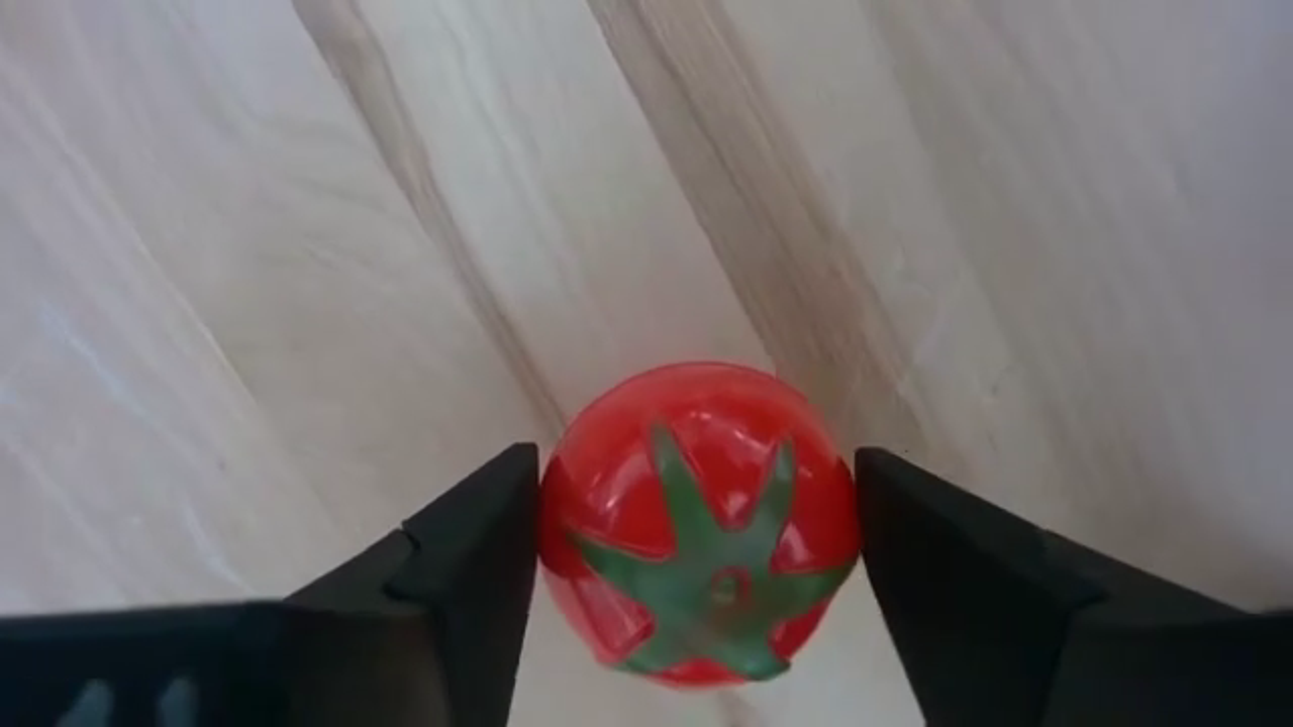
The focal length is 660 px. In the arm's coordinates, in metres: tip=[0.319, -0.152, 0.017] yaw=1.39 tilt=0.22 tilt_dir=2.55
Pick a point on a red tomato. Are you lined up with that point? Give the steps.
Red tomato: pixel (698, 526)
Spot straight below the gripper: (712, 484)
Offset right in the picture ≈ -0.005 m
Offset up in the picture ≈ 0.000 m
Picture right, in the arm's axes = (cos(yaw), sin(yaw)) = (cos(1.39), sin(1.39)) = (0.180, 0.984)
Picture up, in the arm's axes = (-sin(yaw), cos(yaw)) = (-0.984, 0.180)
Move = offset right * picture right + offset up * picture up = -0.005 * (0.180, 0.984) + 0.000 * (-0.984, 0.180) = (-0.001, -0.005) m
Target = tip + move = (0.319, -0.152) + (-0.001, -0.005) = (0.318, -0.157) m
Distance to move = sqrt((-0.001)^2 + (-0.005)^2) = 0.005 m
Lined up (within 0.02 m)? 0.005 < 0.02, so yes
